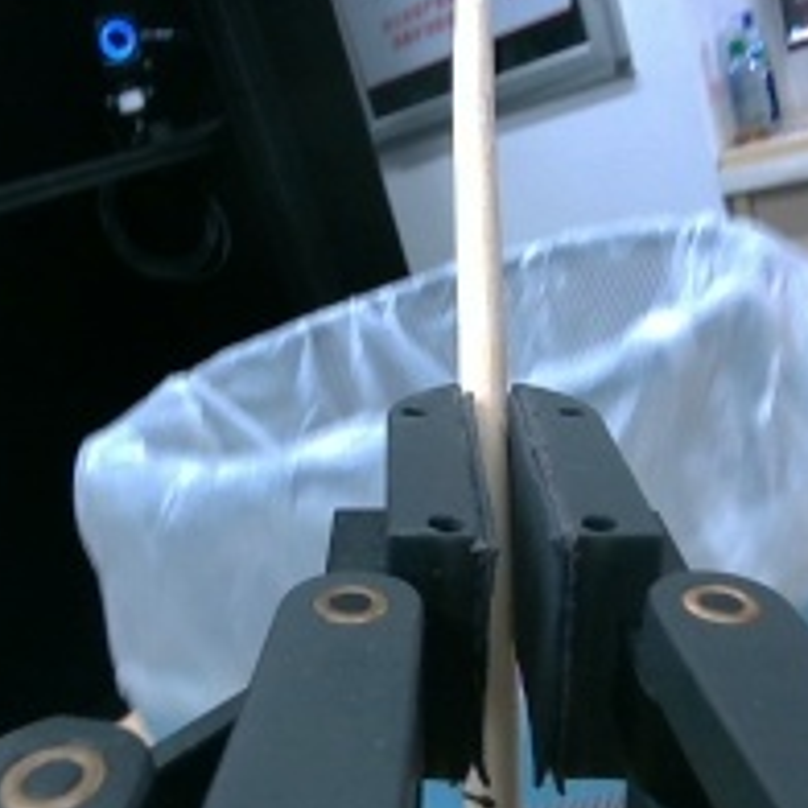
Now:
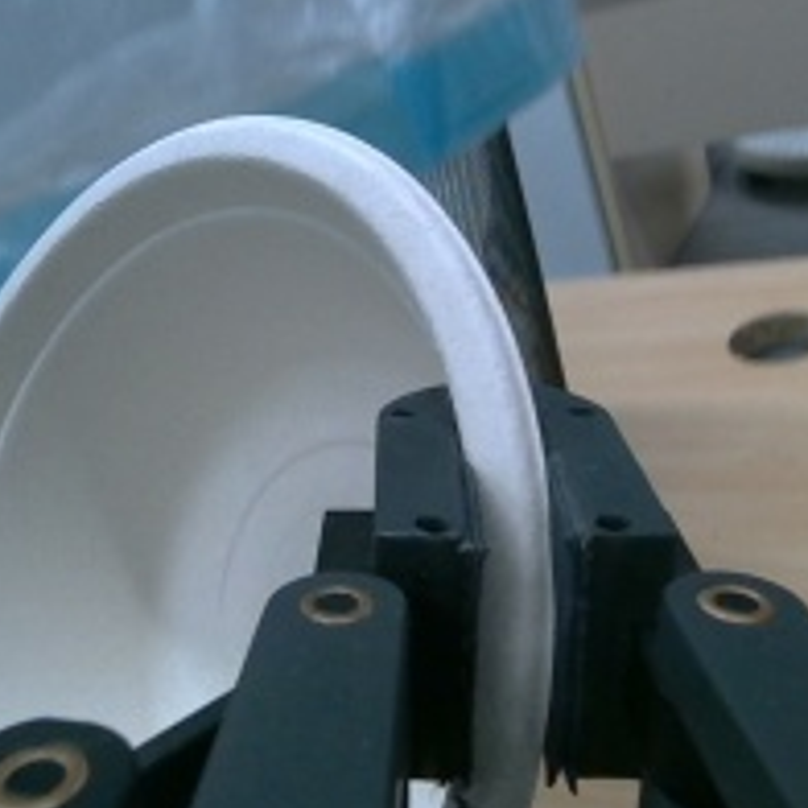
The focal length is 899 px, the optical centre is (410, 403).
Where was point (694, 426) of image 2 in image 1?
out of view
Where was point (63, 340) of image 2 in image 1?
out of view
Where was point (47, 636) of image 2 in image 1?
out of view
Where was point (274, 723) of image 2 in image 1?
on the gripper
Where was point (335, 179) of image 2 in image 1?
out of view
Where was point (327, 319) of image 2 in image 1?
out of view
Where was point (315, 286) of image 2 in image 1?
out of view
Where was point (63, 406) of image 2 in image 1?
out of view
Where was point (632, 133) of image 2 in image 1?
out of view
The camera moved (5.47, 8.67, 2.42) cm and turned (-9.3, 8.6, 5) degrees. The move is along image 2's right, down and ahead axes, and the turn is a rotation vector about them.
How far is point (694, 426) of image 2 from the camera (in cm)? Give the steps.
Same point in image 1: out of view, so can't triangulate
Depth by eye ≈ 40.4 cm
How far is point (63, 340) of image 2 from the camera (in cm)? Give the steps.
Same point in image 1: out of view, so can't triangulate
Depth by eye ≈ 17.7 cm
